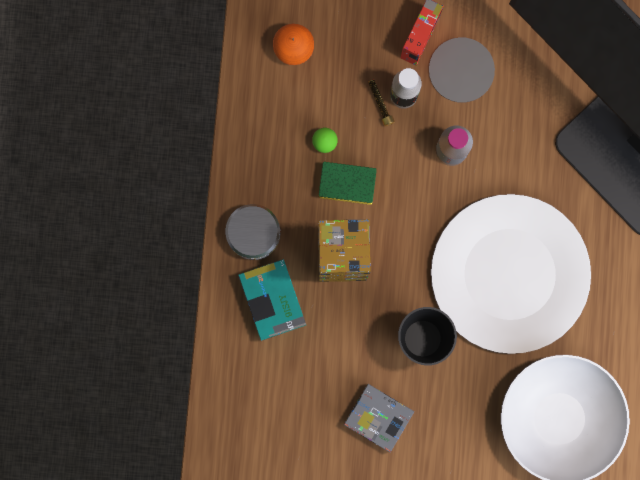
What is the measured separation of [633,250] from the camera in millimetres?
2410

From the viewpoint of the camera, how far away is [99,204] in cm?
336.8

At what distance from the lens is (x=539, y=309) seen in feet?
7.861

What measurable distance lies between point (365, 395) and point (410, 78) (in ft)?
1.611

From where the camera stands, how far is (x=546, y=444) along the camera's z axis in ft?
7.789

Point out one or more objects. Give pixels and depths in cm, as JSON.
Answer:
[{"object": "sponge", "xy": [347, 183], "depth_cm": 239.3}, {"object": "bowl", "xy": [565, 418], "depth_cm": 237.9}]

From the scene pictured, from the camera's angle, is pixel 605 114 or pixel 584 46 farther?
pixel 605 114

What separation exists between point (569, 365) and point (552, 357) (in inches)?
1.68

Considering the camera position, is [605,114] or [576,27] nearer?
[576,27]

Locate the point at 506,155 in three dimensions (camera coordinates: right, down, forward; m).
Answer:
(0.296, -0.134, 2.424)

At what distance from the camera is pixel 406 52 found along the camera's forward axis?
2.383 m

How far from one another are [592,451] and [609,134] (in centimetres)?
49.9

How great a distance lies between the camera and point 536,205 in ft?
7.873

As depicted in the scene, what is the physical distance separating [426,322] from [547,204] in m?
0.265

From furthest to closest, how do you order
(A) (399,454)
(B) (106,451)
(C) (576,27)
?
(B) (106,451) → (A) (399,454) → (C) (576,27)

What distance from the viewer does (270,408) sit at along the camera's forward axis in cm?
238.3

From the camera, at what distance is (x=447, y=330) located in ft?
7.658

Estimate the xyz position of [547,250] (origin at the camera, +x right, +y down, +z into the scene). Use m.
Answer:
(0.358, 0.017, 2.405)
